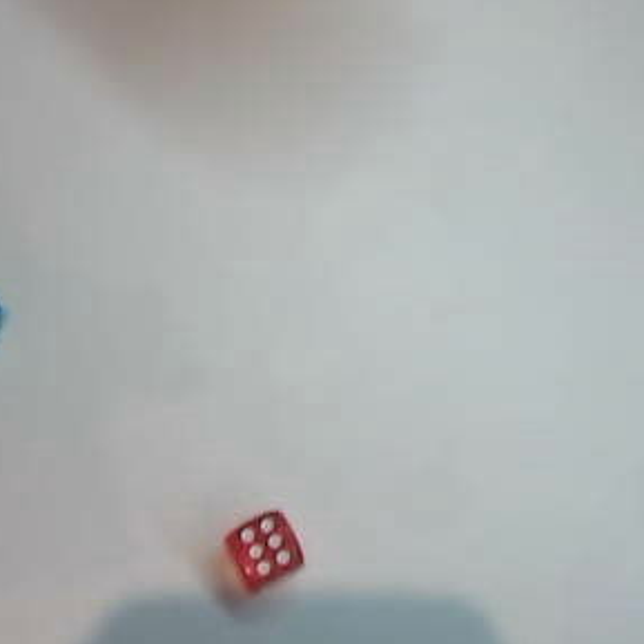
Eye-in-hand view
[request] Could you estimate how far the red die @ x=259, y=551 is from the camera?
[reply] 185 mm
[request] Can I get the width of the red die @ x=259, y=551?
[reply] 12 mm
